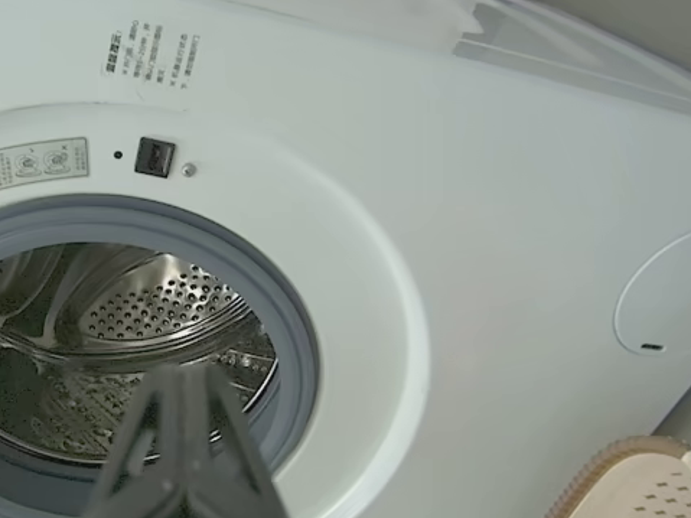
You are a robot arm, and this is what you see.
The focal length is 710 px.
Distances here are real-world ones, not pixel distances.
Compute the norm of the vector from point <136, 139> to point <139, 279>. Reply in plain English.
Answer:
The distance from point <136, 139> to point <139, 279> is 50.2 cm.
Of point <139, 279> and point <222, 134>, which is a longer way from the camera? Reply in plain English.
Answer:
Between point <222, 134> and point <139, 279>, the one that lies farther from the camera is point <139, 279>.
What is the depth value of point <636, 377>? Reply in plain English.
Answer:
Measured from the camera, point <636, 377> is 60.6 cm away.
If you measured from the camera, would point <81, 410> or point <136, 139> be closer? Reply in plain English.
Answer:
Comparing point <81, 410> and point <136, 139>, the smaller distance from the camera belongs to point <136, 139>.
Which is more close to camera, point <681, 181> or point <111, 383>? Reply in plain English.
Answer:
For point <681, 181> versus point <111, 383>, closer to the camera is point <681, 181>.
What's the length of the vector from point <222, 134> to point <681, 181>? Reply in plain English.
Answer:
As the crow flies, point <222, 134> to point <681, 181> is 29.5 cm.
